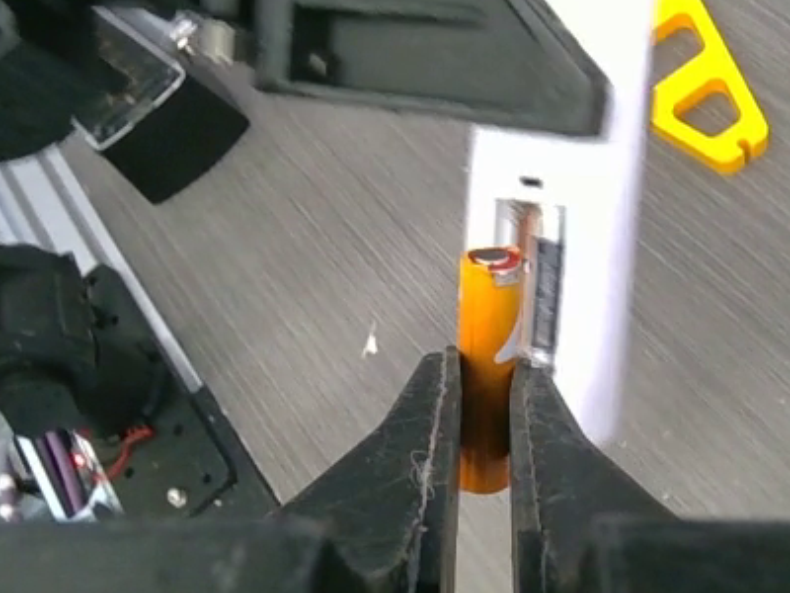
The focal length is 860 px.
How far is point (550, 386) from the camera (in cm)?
12.7
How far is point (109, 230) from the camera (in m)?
0.618
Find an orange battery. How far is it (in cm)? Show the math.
Position in the image: (490, 267)
Edges: (485, 493), (492, 248)
Span in the image = √((492 − 485)² + (493 − 248)²) = 245 px
True span ≈ 4.0 cm
Distance from the camera = focal length × true span / span in the image = 860 × 4.0 / 245 = 14.0 cm
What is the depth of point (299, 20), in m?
0.211
